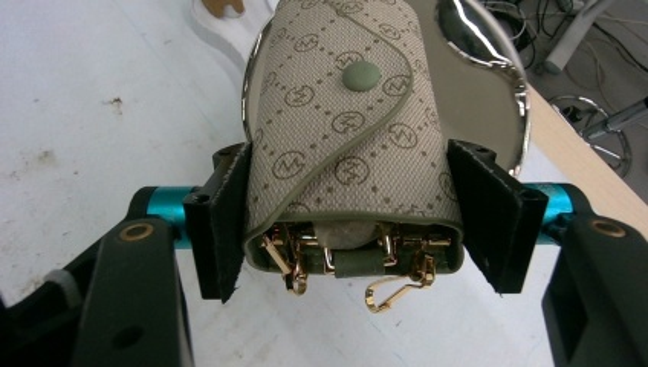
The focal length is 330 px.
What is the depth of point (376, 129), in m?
0.092
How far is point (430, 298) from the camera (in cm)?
21.4
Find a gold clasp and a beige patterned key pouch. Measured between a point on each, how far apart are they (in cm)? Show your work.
Gold clasp: at (424, 274), depth: about 9.2 cm
Beige patterned key pouch: at (353, 208), depth: about 8.6 cm
Gap across the image: about 2.8 cm
Depth gap = 9.2 - 8.6 = 0.6 cm
Total distance = sqrt(gap across the image^2 + depth gap^2) = sqrt(2.8^2 + 0.6^2) = 2.9 cm
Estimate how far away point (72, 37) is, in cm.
22.2
